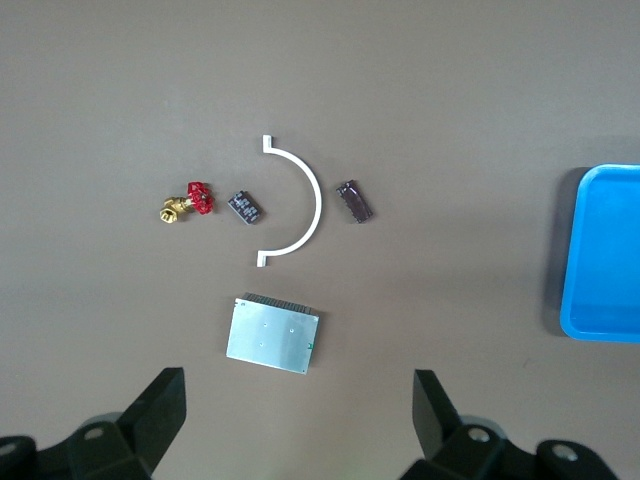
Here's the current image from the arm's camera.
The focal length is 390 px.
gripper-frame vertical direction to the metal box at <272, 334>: down
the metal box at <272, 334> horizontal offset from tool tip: left 6.9 centimetres
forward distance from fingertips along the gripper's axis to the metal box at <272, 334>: 42.4 centimetres
